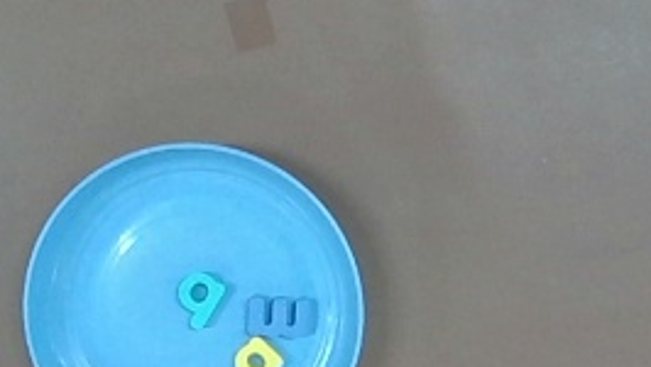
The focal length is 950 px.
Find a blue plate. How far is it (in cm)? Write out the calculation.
Position in the image: (123, 355)
Opposite edges: (23, 313), (365, 313)
Span in pixels = 365 - 23 = 342 px
Real span: about 19.8 cm
Depth = focal length * real span / span in pixels = 950 * 19.8 / 342 = 55.0 cm
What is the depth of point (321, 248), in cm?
56.1
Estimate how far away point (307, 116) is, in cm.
55.9
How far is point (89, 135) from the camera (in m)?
0.560
